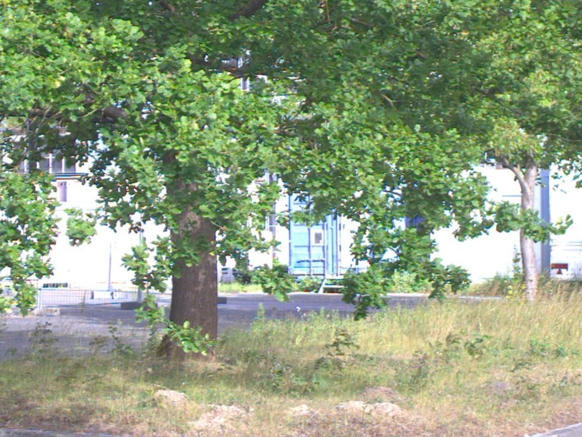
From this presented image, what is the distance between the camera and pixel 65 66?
45.4ft

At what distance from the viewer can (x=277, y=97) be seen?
1557cm

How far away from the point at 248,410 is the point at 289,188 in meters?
2.22

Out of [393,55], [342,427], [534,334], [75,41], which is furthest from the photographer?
[534,334]

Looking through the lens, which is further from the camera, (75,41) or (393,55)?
(393,55)

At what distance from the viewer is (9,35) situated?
13397mm

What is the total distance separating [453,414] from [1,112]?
4.50 metres

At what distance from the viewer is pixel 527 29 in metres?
16.0

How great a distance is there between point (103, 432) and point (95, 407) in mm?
623

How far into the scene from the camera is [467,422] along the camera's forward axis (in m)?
16.1

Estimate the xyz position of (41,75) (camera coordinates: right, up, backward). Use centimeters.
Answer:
(-154, 88, -1325)

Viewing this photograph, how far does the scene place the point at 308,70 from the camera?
52.2ft

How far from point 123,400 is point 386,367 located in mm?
4286

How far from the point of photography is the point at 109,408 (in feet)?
54.1

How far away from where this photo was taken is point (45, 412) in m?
16.6

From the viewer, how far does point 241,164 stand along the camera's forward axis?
13.6m

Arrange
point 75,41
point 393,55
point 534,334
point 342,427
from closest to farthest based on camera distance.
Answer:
point 75,41, point 342,427, point 393,55, point 534,334

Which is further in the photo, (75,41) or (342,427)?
(342,427)

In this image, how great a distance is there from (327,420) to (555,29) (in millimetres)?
3337

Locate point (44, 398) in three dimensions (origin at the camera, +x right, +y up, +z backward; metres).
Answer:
(-1.96, -1.42, -17.00)

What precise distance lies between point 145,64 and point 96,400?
2.76 meters

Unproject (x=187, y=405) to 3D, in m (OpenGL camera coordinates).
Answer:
(-0.78, -1.41, -16.26)
